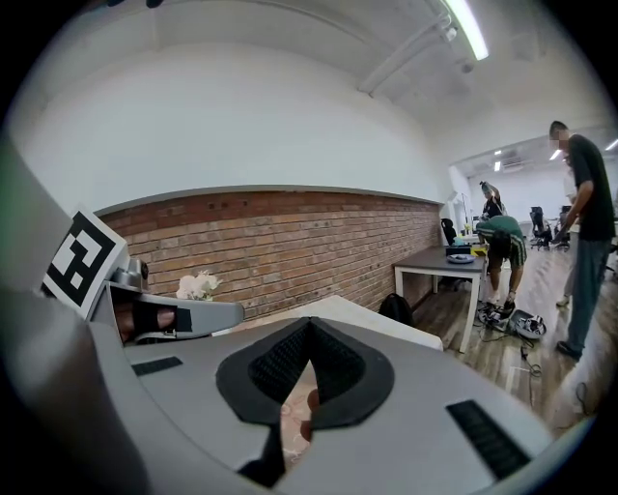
What is the depth separation between the surface at (258, 268) and the surface at (435, 224), the farther of the two?
about 118.9 centimeters
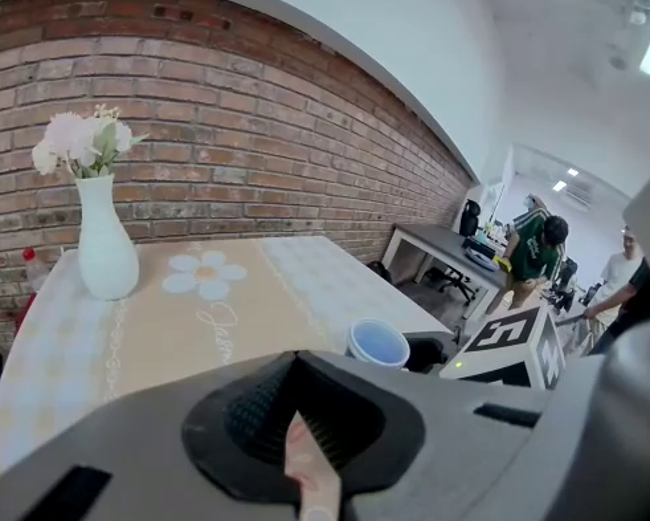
What is the depth separation between the surface at (299, 202) and the surface at (438, 139), the farther of the two?
about 49.8 centimeters
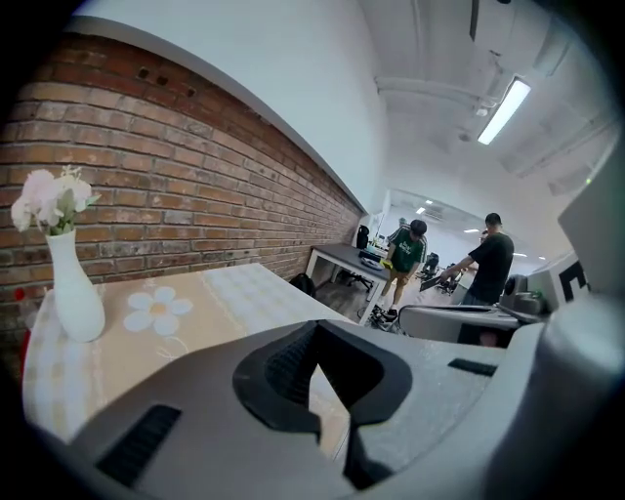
What is the depth separation between the surface at (334, 208) and the surface at (388, 181), the farther of the two?
about 103.2 centimeters
